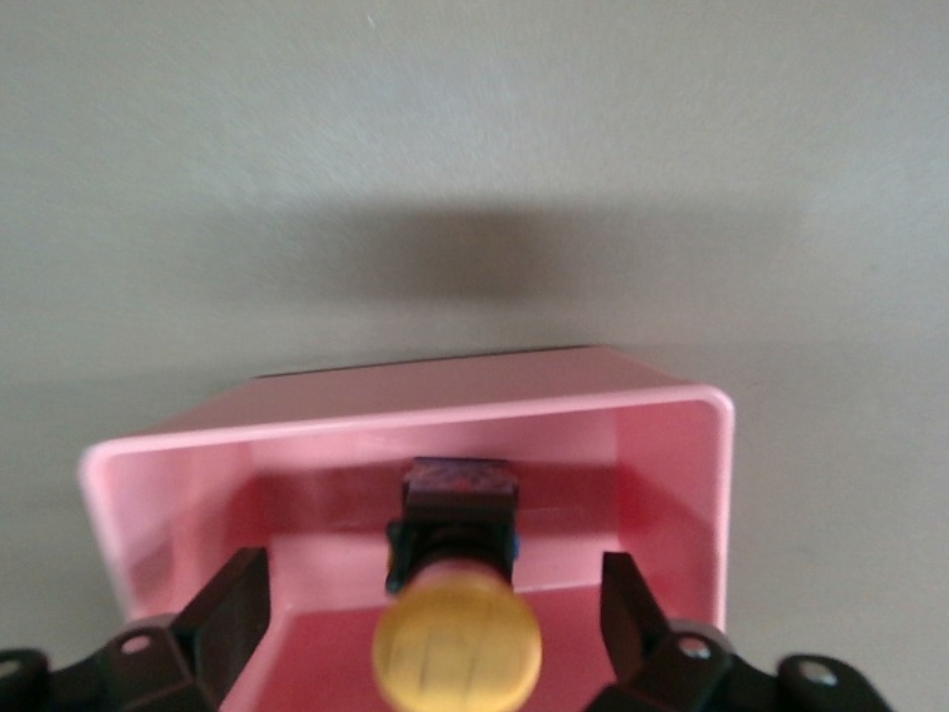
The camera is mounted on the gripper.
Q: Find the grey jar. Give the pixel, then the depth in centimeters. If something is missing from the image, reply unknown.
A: unknown
